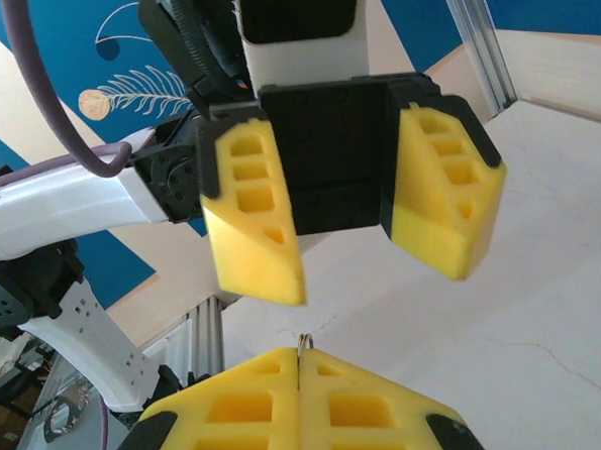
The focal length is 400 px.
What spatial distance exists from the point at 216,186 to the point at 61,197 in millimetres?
233

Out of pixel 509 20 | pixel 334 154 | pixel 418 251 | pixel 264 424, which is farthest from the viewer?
pixel 509 20

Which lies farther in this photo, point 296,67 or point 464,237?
point 296,67

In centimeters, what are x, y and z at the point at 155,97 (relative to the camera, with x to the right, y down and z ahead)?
(-24.5, -21.6, 66.5)

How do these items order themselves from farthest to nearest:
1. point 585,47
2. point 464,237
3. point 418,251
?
point 585,47
point 418,251
point 464,237

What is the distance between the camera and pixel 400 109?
144mm

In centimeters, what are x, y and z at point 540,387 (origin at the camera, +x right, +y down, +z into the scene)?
(23.7, 16.1, 39.0)

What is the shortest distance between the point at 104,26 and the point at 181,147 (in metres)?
0.493

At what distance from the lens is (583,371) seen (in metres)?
0.379

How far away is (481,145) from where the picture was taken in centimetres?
13.2

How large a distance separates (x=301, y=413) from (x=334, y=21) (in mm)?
130

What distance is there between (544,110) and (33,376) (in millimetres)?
1552

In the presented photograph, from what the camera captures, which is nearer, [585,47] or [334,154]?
[334,154]

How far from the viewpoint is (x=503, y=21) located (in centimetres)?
66.3

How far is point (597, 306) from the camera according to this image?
1.350 feet

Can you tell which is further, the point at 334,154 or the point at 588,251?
the point at 588,251

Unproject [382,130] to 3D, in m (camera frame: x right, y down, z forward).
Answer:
(0.034, -0.039, 0.165)

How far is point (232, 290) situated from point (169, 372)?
1.700ft

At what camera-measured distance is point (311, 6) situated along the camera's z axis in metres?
0.137

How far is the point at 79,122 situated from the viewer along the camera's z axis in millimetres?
656

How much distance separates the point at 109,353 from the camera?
0.464m

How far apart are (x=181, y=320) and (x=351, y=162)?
0.797m

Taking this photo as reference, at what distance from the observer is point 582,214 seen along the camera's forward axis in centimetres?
49.7
